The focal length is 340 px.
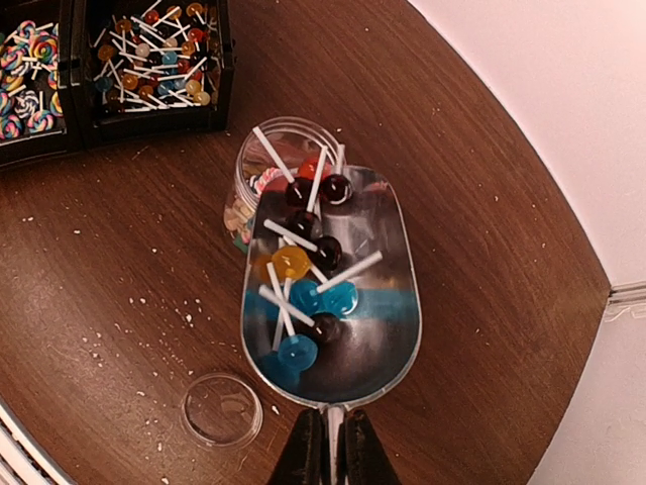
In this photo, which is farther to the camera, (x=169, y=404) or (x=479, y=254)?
(x=479, y=254)

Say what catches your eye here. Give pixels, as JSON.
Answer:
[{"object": "small clear jar", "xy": [247, 193]}, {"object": "clear scoop", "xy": [384, 303]}]

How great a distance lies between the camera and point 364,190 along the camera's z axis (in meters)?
0.141

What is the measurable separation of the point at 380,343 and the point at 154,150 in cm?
26.4

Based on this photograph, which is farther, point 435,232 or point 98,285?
point 435,232

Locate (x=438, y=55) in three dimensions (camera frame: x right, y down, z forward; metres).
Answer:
(0.163, -0.274, 0.438)

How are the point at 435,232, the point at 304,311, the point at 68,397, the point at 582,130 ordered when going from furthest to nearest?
the point at 582,130
the point at 435,232
the point at 68,397
the point at 304,311

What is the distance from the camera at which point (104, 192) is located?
24.7 cm

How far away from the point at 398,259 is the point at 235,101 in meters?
0.263

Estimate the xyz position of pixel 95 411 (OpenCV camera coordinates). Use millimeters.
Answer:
(-187, 138, 207)

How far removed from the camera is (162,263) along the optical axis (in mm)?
255

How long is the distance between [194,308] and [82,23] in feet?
0.775

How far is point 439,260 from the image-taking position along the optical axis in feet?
1.151

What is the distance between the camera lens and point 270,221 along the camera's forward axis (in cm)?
12.6

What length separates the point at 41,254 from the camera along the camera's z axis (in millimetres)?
216

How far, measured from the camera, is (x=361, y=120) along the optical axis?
355 millimetres

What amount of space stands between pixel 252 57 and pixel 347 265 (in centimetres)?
30.0

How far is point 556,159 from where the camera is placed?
1.544 ft
